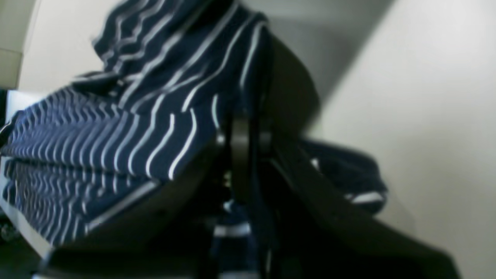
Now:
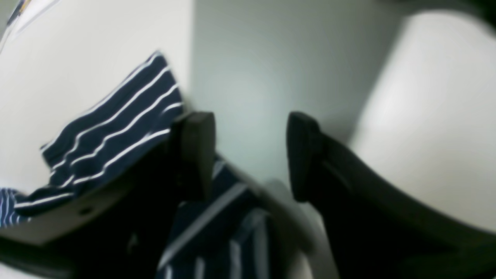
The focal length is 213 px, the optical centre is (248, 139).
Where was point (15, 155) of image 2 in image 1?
[72, 69]
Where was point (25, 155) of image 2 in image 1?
[79, 67]
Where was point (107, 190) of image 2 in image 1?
on the gripper
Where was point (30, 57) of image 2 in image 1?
out of view
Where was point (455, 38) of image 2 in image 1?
out of view
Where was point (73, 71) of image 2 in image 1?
out of view
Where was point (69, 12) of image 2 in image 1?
out of view
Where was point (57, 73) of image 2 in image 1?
out of view
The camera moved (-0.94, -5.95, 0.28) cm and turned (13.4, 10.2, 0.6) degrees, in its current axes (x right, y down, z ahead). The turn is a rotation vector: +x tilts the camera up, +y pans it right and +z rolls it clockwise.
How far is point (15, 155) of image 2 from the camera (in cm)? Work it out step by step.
Same point in image 1: (72, 69)
Lens distortion: too large to triangulate
Depth ≈ 30.7 cm
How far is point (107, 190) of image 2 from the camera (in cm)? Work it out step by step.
Same point in image 1: it moves with the camera, so can't triangulate
Depth ≈ 6.4 cm
